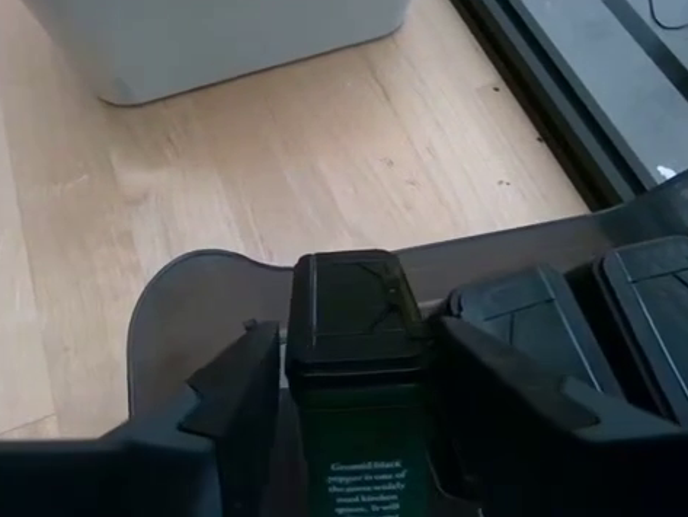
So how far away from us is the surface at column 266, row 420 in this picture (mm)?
88 mm.
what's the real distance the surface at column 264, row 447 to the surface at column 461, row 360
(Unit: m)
0.040 m.
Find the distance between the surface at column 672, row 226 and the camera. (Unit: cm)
14.5 cm.
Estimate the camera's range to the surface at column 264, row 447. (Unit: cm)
8.7 cm.
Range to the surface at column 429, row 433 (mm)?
95 mm.
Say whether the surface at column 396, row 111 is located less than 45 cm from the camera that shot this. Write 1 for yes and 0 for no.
1
